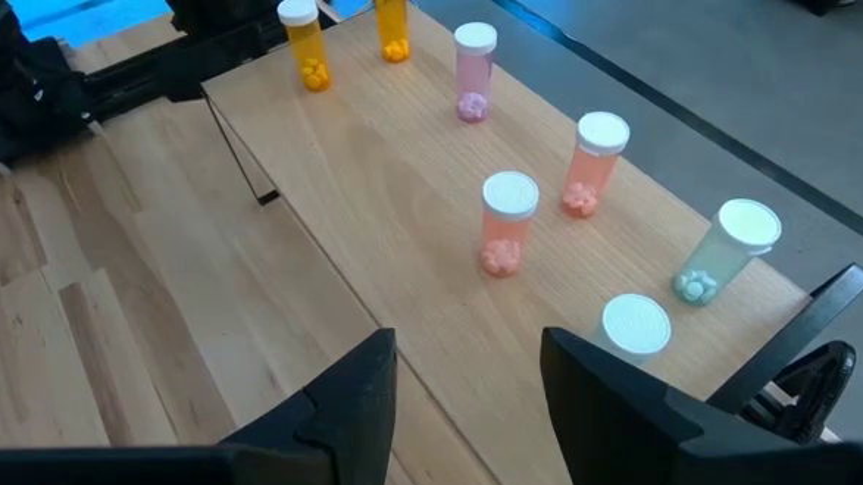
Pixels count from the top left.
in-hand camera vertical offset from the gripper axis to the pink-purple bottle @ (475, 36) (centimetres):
up: 8.5
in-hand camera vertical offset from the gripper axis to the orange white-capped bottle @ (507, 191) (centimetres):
up: 0.8
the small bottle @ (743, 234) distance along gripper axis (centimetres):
10.3
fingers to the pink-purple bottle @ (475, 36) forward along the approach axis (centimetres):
22.8
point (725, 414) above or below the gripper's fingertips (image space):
below
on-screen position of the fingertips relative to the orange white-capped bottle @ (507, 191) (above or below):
below
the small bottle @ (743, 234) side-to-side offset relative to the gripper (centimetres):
right: 12.6
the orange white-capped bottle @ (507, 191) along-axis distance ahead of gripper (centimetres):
12.8
